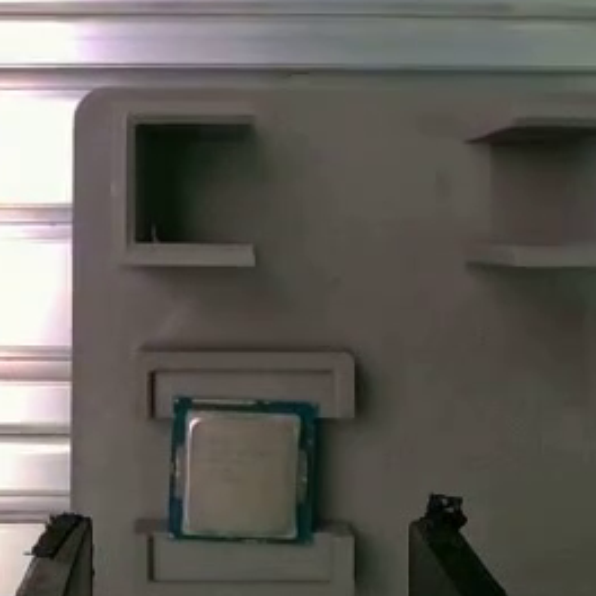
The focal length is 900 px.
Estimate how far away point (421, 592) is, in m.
0.139
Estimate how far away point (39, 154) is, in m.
0.255
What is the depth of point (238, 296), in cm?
24.7
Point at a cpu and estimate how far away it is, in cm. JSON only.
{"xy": [244, 470], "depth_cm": 23.1}
